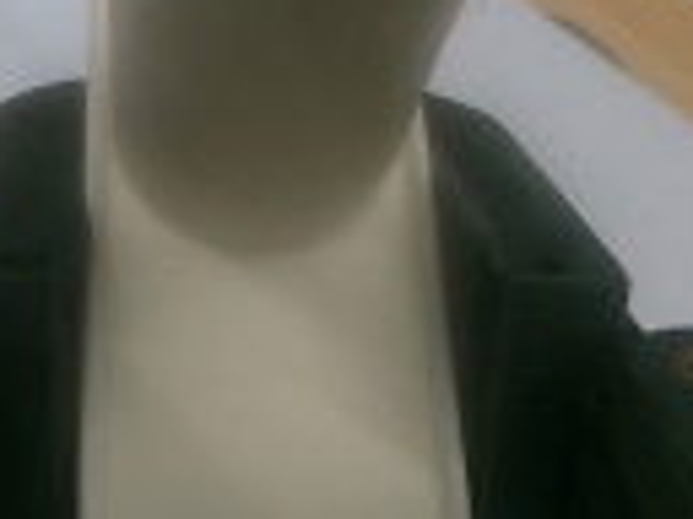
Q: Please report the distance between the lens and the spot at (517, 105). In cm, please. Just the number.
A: 34.0
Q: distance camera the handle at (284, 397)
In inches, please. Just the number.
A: 3.3
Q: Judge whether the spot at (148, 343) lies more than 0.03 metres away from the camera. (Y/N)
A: Y.
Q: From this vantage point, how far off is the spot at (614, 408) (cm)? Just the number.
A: 7.9
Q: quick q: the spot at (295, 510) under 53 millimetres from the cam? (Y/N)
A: N.
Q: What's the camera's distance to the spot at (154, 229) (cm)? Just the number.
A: 9.1
